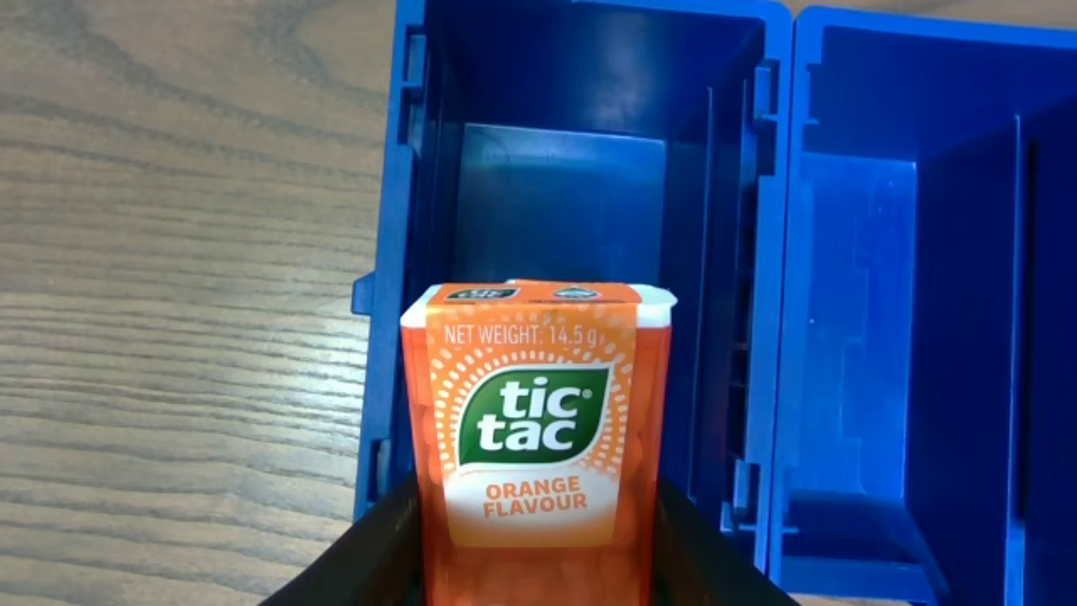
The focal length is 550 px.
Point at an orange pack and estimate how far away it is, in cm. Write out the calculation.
Pixel: (535, 356)
Edges: (414, 443), (658, 443)
Size in the image = 658 - 414 = 244 px
Physical size ≈ 3.2 cm
Depth = focal length * physical size / size in the image = 550 * 3.2 / 244 = 7.2 cm
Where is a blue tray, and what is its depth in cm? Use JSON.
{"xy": [825, 184], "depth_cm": 21.4}
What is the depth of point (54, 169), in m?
0.209
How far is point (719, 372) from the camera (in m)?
0.148
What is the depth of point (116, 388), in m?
0.206
